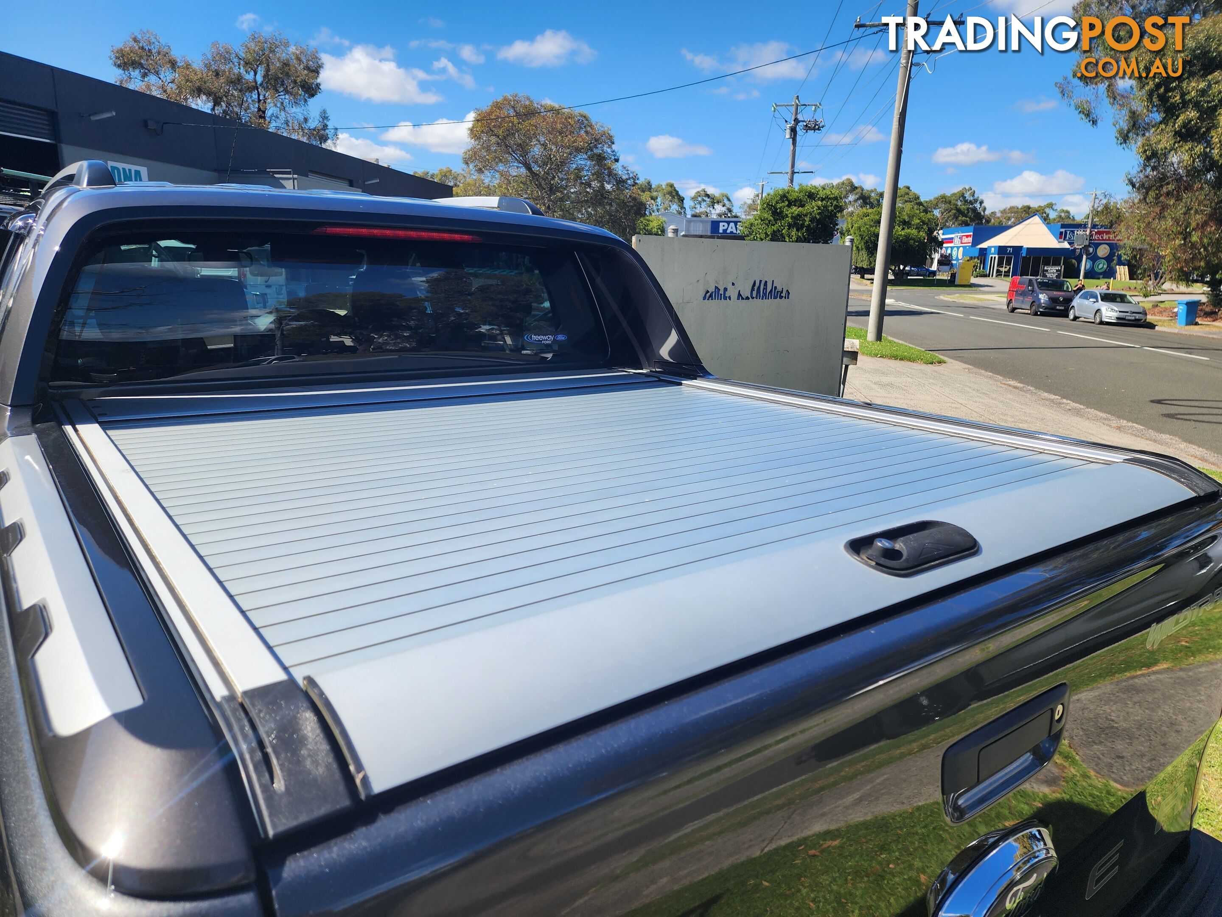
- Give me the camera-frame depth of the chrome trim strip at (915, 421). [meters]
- 2.137 m
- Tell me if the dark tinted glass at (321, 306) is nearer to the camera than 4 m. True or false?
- true
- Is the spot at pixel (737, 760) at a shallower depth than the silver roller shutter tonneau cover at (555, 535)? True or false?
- true
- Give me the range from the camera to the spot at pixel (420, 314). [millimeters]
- 2377 mm
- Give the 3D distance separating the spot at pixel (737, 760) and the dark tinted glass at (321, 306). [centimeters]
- 145.2 cm
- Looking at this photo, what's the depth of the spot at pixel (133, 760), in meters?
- 1.233 m
